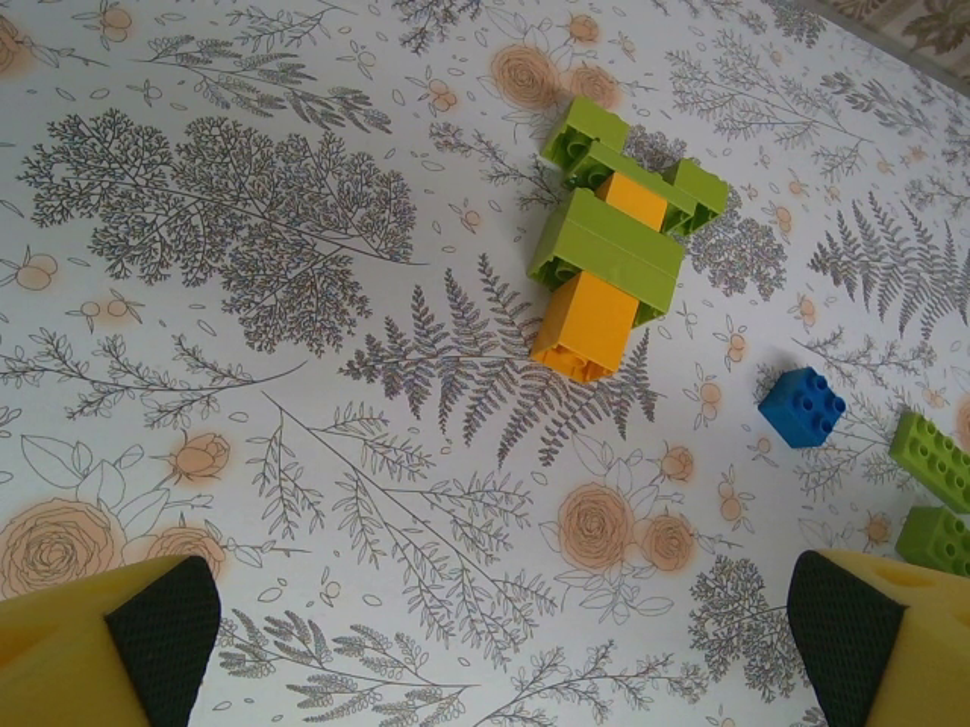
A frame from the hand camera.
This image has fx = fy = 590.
The blue brick lies at roughly 0.31 m from the camera.
The horizontal offset in the image from the tool tip to the blue brick is 0.17 m right.
